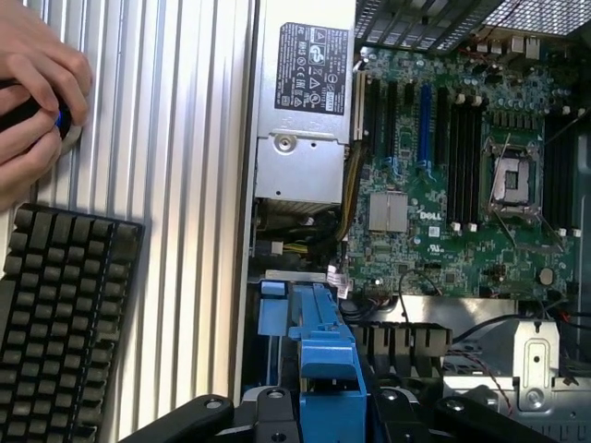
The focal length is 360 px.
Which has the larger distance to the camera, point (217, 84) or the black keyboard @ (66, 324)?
It's point (217, 84).

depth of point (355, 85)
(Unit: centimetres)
About 40.1 cm from the camera.

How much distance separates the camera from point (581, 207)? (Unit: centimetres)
Looks like 43.5 cm.

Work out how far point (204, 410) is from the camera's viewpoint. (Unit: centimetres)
About 8.9 cm.

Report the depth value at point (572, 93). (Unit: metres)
0.442 m.

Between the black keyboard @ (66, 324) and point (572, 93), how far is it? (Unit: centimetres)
About 63.1 cm apart.

